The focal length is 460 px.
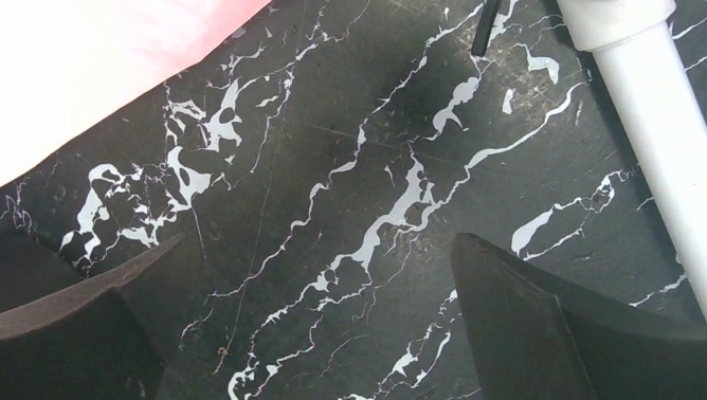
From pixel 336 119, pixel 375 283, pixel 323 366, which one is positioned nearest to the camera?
pixel 336 119

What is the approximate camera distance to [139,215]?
255 mm

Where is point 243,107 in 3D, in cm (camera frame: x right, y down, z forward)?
(-5.5, -4.6, 22.5)

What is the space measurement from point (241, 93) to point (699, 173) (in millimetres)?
198

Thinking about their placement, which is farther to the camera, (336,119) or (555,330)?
(336,119)

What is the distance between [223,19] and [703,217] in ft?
0.70

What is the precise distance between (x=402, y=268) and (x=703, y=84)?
15.4 centimetres

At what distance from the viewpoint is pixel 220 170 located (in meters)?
0.24

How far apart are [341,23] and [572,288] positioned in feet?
0.51

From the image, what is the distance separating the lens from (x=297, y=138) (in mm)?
227

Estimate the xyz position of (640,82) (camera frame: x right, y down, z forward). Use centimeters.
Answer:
(10.7, -4.4, 17.4)

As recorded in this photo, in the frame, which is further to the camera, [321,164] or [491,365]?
[321,164]

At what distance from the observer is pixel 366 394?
10.79 inches

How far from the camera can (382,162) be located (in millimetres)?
225

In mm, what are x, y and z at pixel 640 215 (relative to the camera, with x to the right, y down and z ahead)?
(132, 7, 217)

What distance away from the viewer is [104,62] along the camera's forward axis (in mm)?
212

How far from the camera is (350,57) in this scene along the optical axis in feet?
0.69

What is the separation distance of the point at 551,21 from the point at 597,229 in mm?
98

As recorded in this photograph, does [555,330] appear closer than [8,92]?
Yes

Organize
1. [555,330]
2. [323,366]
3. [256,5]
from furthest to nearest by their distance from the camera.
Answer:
[323,366] > [256,5] > [555,330]

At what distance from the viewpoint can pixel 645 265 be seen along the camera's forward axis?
0.23m

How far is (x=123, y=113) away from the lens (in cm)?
23.5
